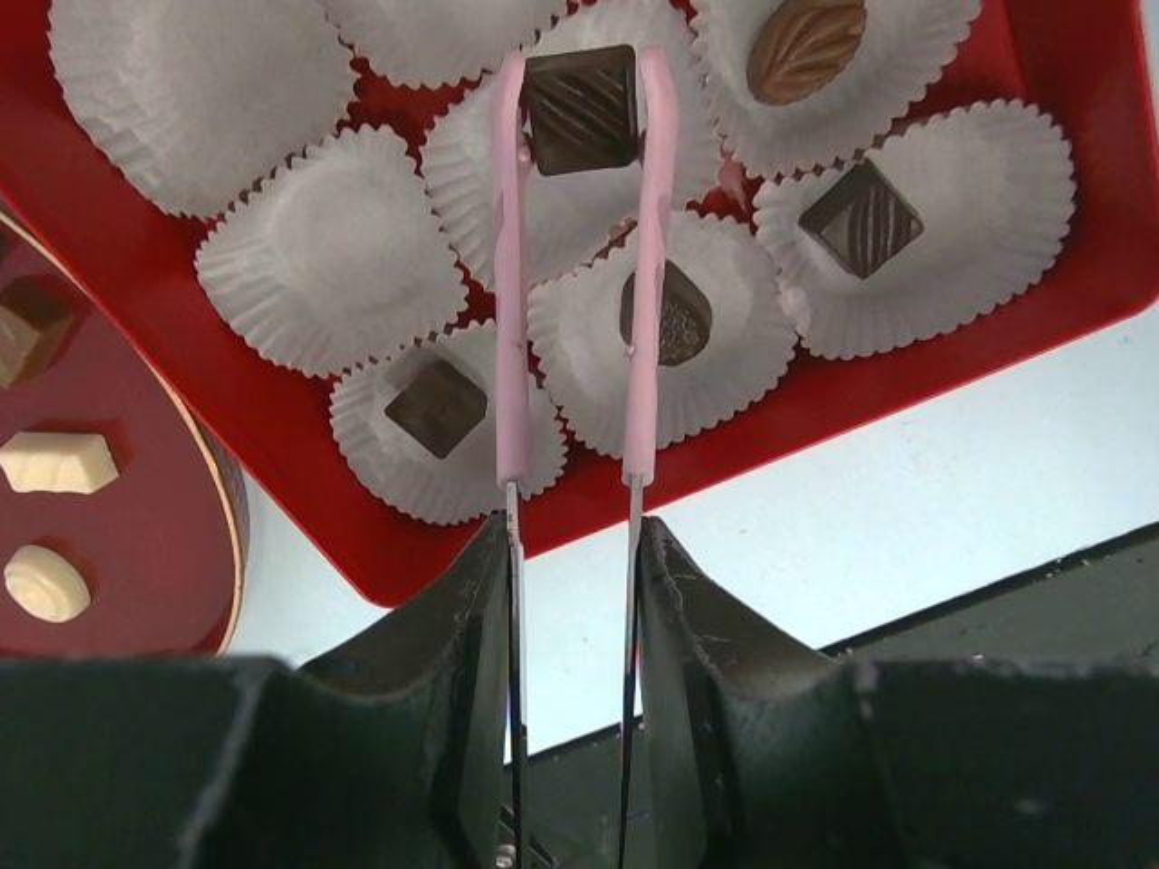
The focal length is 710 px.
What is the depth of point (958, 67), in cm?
19.6
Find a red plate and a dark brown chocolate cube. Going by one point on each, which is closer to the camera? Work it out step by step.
Red plate: pixel (151, 542), depth ≈ 31.1 cm
Dark brown chocolate cube: pixel (576, 91), depth ≈ 15.4 cm
Depths: 15.4 < 31.1
Closer: dark brown chocolate cube
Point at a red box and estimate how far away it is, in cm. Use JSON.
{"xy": [1069, 55], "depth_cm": 16.9}
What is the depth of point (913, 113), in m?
0.205
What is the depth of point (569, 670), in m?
0.339
